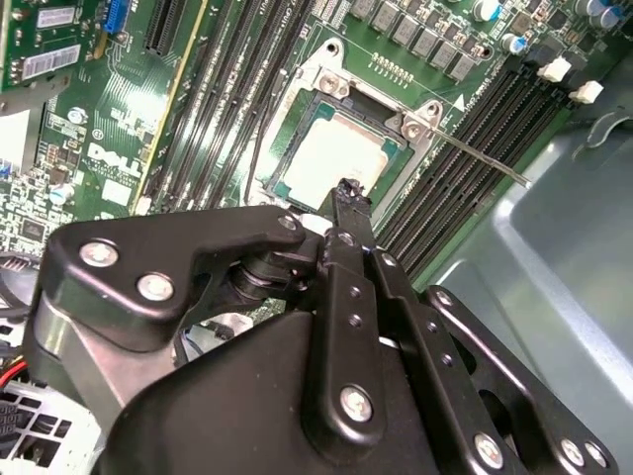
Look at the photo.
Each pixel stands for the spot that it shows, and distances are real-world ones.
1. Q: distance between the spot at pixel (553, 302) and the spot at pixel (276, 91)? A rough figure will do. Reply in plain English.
My estimate is 6 inches.
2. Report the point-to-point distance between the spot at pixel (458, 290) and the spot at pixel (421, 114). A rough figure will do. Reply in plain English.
Just about 4 inches.
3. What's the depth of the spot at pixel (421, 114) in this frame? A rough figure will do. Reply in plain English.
About 7 inches from the camera.
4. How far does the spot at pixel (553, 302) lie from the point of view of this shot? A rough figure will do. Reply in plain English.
The camera is 6 inches from the spot at pixel (553, 302).
